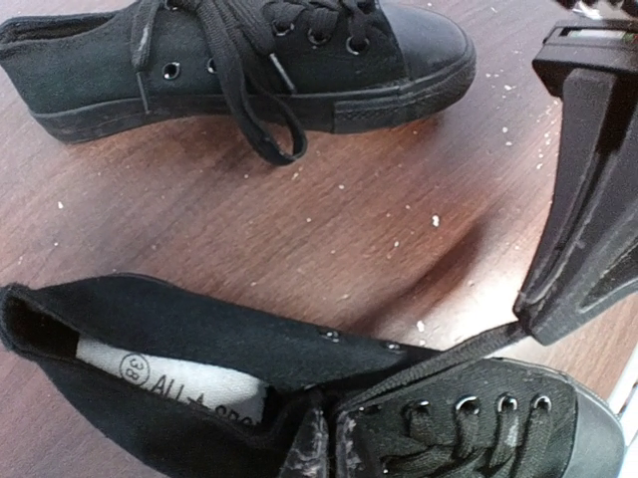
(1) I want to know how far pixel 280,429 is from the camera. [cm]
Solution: 9.3cm
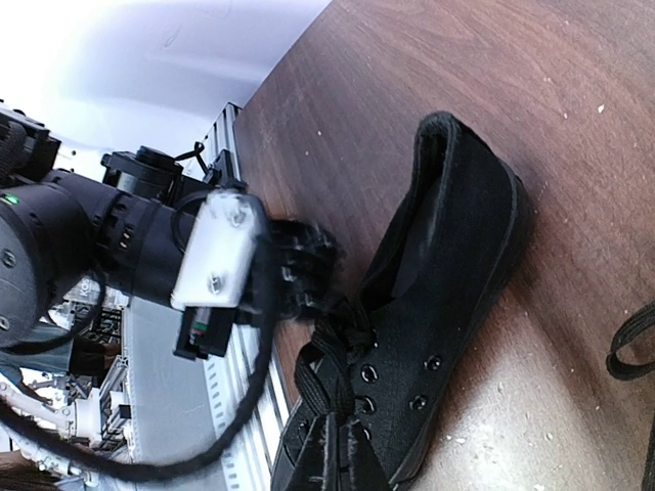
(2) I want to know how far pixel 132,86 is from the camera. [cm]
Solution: 44.6cm
